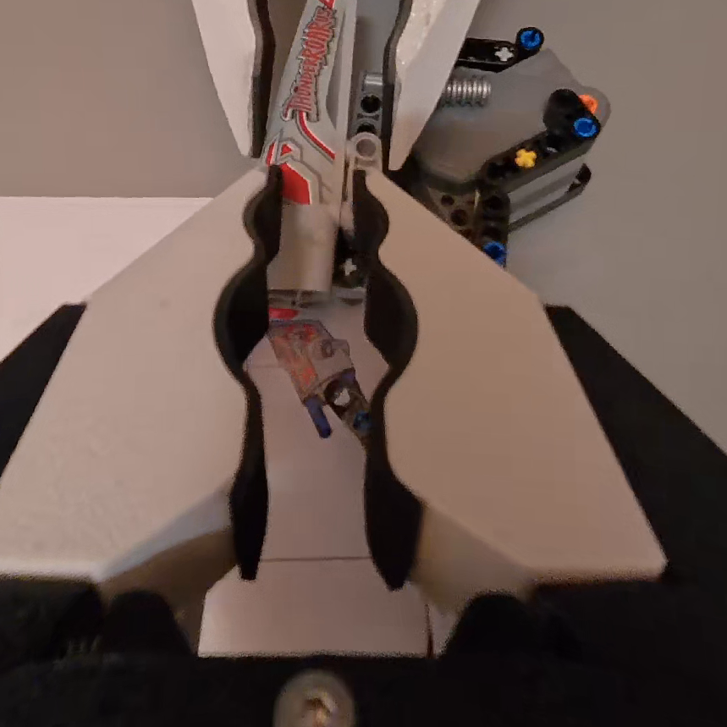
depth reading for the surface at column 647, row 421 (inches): 3.3
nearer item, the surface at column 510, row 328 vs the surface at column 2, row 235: surface at column 510, row 328
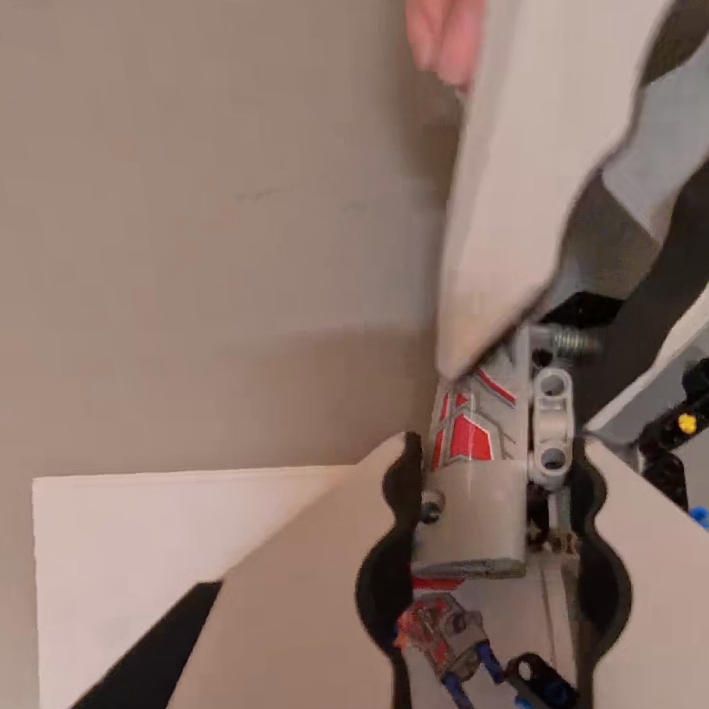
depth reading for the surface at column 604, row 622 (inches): 3.6
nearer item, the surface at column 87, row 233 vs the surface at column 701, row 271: surface at column 701, row 271
